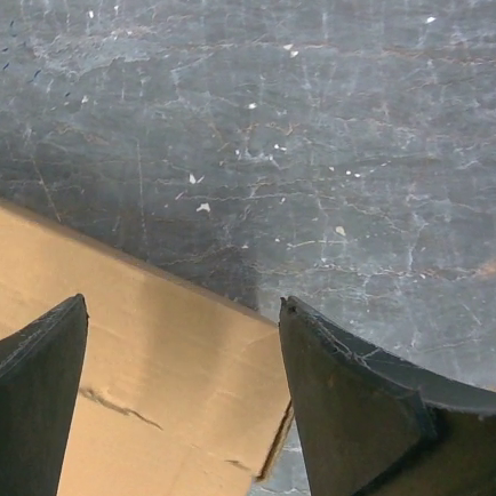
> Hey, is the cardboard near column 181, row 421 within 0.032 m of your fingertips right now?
nope
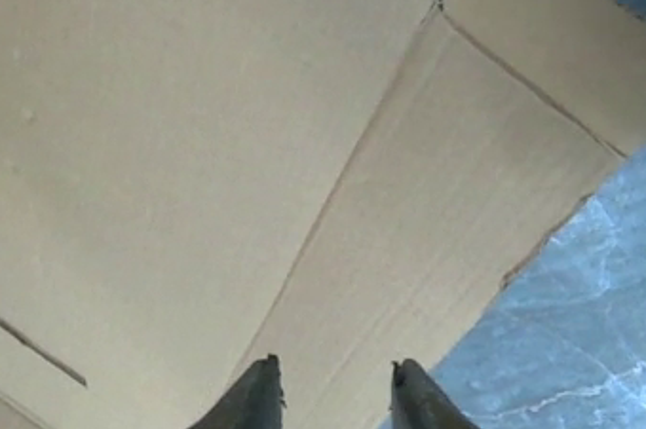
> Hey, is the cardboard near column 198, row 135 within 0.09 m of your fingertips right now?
nope
